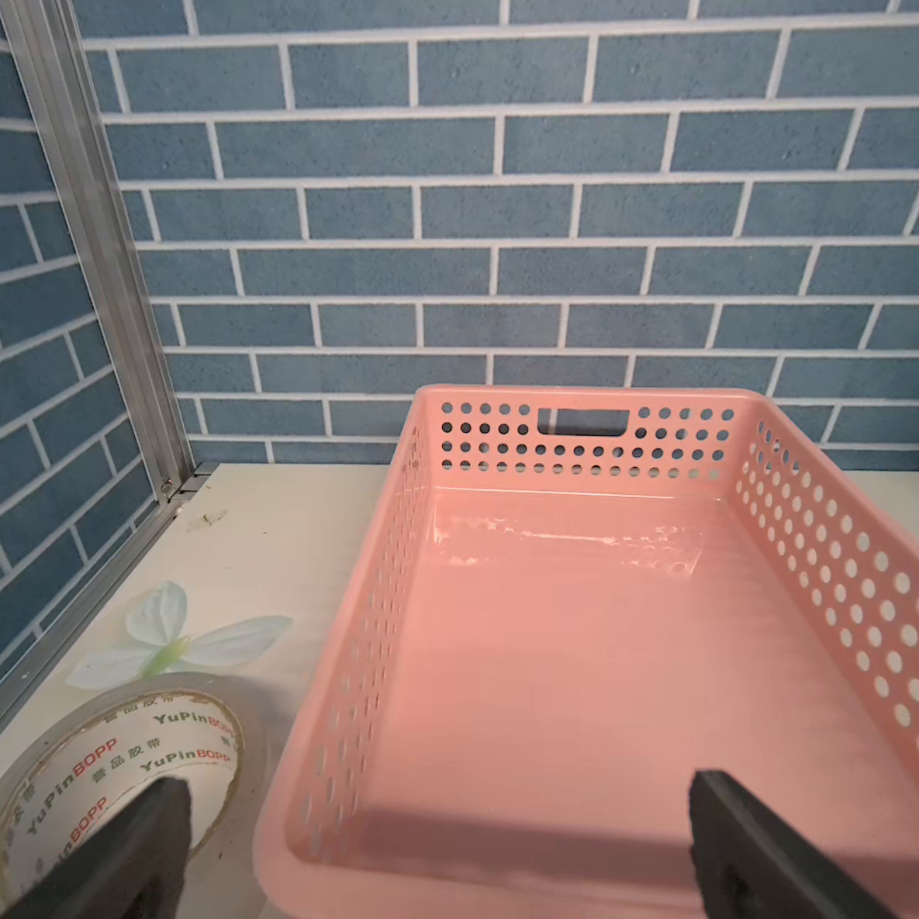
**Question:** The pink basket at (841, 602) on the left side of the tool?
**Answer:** no

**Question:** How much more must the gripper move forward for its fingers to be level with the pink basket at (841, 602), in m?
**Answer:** 0.148 m.

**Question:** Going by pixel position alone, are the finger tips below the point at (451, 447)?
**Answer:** Yes.

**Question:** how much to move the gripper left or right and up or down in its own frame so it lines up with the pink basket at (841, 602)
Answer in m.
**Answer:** 0.205 m right, 0.090 m down.

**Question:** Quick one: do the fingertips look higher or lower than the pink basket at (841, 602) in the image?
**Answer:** Lower.

